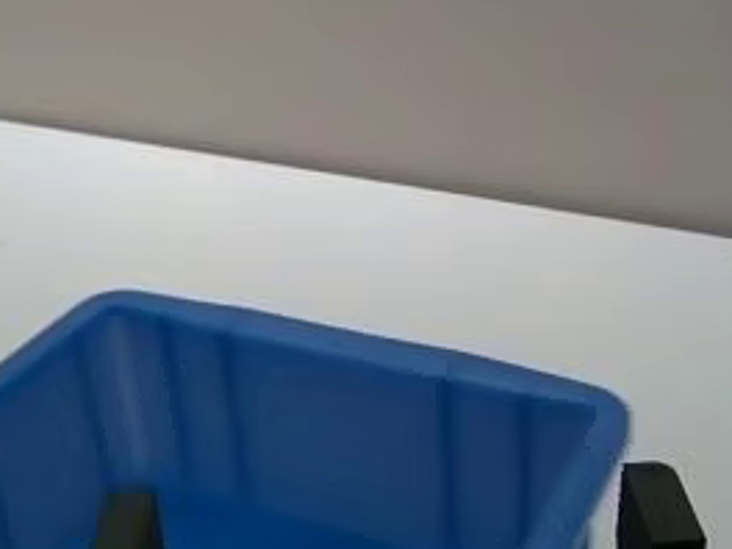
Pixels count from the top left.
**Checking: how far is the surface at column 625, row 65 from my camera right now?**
515 millimeters

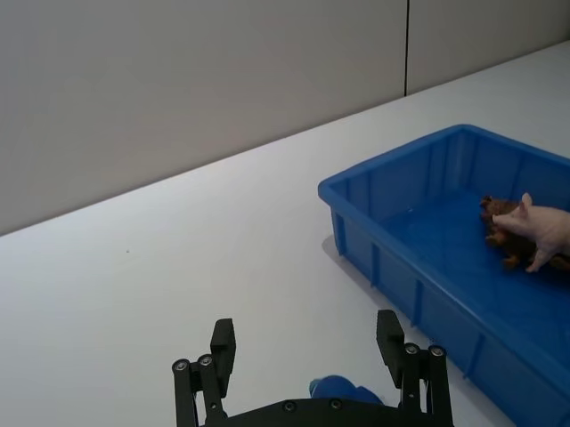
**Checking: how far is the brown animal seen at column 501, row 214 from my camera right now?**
286 millimeters

